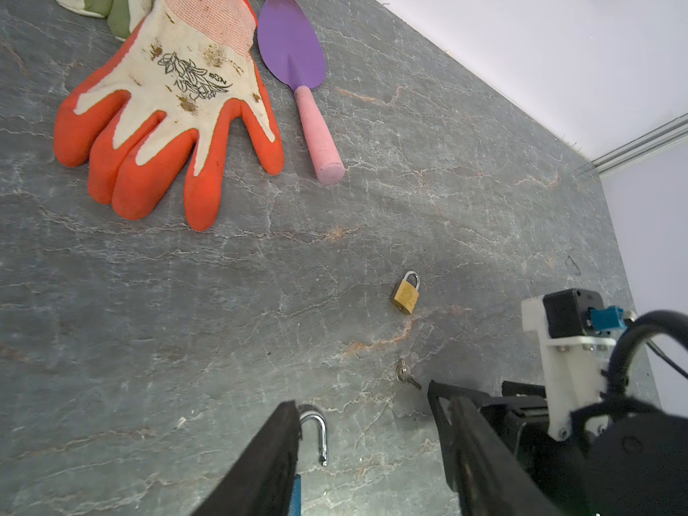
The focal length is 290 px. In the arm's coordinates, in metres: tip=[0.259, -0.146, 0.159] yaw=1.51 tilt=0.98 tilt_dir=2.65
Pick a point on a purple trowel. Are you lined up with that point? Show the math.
Purple trowel: pixel (287, 40)
Going straight down, the gripper lands at: (257, 399)
Offset right in the picture ≈ -0.018 m (measured parallel to the ground, though from here the point appears right of the landing spot)
Offset up in the picture ≈ 0.319 m
Picture right, in the arm's axes = (cos(yaw), sin(yaw)) = (cos(1.51), sin(1.51)) = (0.061, 0.998)
Picture up, in the arm's axes = (-sin(yaw), cos(yaw)) = (-0.998, 0.061)
Move = offset right · picture right + offset up · picture up = -0.018 · (0.061, 0.998) + 0.319 · (-0.998, 0.061) = (-0.319, 0.001) m
New position = tip + move = (0.259, -0.146) + (-0.319, 0.001) = (-0.060, -0.145) m
Distance to move = √((-0.319)² + 0.001²) = 0.319 m
Lined up (within 0.02 m)? 0.319 ≥ 0.02, so no
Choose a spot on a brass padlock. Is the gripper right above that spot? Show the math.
Brass padlock: pixel (405, 296)
Going straight down, the gripper lands at: (257, 399)
Offset right in the picture ≈ 0.127 m
Offset up in the picture ≈ 0.084 m
Picture right, in the arm's axes = (cos(yaw), sin(yaw)) = (cos(1.51), sin(1.51)) = (0.061, 0.998)
Picture up, in the arm's axes = (-sin(yaw), cos(yaw)) = (-0.998, 0.061)
Move = offset right · picture right + offset up · picture up = 0.127 · (0.061, 0.998) + 0.084 · (-0.998, 0.061) = (-0.076, 0.132) m
New position = tip + move = (0.259, -0.146) + (-0.076, 0.132) = (0.183, -0.014) m
Distance to move = √((-0.076)² + 0.132²) = 0.152 m
Lined up (within 0.02 m)? 0.152 ≥ 0.02, so no
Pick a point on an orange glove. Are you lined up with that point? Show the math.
Orange glove: pixel (163, 100)
Going straight down, the gripper lands at: (257, 399)
Offset right in the picture ≈ -0.099 m
Offset up in the picture ≈ 0.188 m
Picture right, in the arm's axes = (cos(yaw), sin(yaw)) = (cos(1.51), sin(1.51)) = (0.061, 0.998)
Picture up, in the arm's axes = (-sin(yaw), cos(yaw)) = (-0.998, 0.061)
Move = offset right · picture right + offset up · picture up = -0.099 · (0.061, 0.998) + 0.188 · (-0.998, 0.061) = (-0.194, -0.087) m
New position = tip + move = (0.259, -0.146) + (-0.194, -0.087) = (0.065, -0.233) m
Distance to move = √((-0.194)² + (-0.087)²) = 0.213 m
Lined up (within 0.02 m)? 0.213 ≥ 0.02, so no
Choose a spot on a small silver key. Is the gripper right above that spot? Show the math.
Small silver key: pixel (403, 370)
Going straight down, the gripper lands at: (257, 399)
Offset right in the picture ≈ 0.130 m
Offset up in the picture ≈ 0.020 m
Picture right, in the arm's axes = (cos(yaw), sin(yaw)) = (cos(1.51), sin(1.51)) = (0.061, 0.998)
Picture up, in the arm's axes = (-sin(yaw), cos(yaw)) = (-0.998, 0.061)
Move = offset right · picture right + offset up · picture up = 0.130 · (0.061, 0.998) + 0.020 · (-0.998, 0.061) = (-0.012, 0.131) m
New position = tip + move = (0.259, -0.146) + (-0.012, 0.131) = (0.247, -0.015) m
Distance to move = √((-0.012)² + 0.131²) = 0.132 m
Lined up (within 0.02 m)? 0.132 ≥ 0.02, so no
